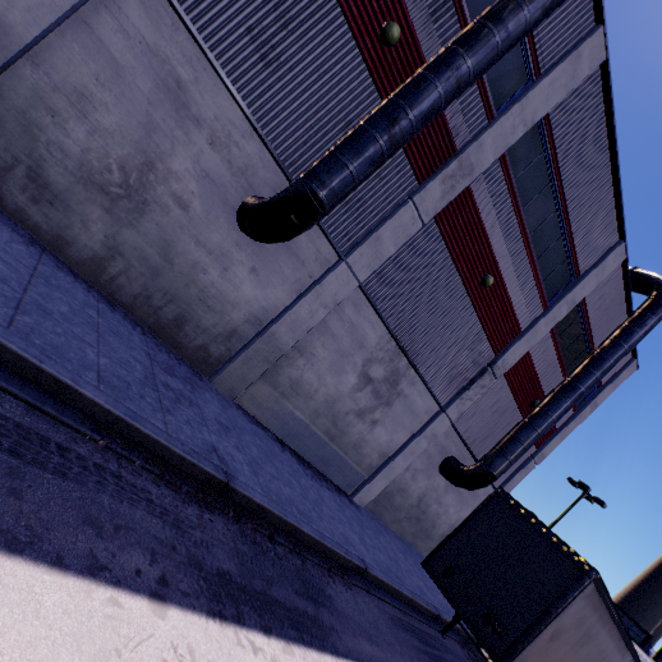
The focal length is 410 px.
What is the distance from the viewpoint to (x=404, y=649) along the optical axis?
8284mm

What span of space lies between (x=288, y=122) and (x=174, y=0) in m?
2.91

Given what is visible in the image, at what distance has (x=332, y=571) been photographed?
8220mm

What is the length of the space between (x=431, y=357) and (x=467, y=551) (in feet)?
21.3

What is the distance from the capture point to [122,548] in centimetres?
385

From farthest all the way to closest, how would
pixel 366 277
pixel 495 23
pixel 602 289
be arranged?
pixel 602 289, pixel 366 277, pixel 495 23

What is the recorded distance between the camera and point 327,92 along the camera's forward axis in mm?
9536

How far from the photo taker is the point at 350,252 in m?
11.2

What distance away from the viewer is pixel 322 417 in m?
13.4

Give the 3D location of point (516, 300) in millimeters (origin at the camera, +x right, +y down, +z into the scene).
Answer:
(6952, -1088, 15611)

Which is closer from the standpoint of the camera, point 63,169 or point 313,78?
point 63,169

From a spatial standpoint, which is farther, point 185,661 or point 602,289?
point 602,289

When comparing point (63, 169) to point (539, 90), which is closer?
point (63, 169)

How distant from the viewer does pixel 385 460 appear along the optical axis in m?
15.8

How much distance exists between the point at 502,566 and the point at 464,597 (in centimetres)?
113

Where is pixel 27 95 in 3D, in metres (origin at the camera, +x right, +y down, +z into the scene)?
(-5.32, -4.11, 7.18)

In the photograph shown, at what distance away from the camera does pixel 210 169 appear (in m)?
8.99

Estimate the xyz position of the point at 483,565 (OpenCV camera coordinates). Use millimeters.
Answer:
(3588, 5547, 9538)

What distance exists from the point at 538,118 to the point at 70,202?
12566mm

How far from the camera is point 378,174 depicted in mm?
10930

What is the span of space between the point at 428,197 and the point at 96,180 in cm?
824

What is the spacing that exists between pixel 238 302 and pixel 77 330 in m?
4.55

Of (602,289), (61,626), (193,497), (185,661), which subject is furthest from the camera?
(602,289)
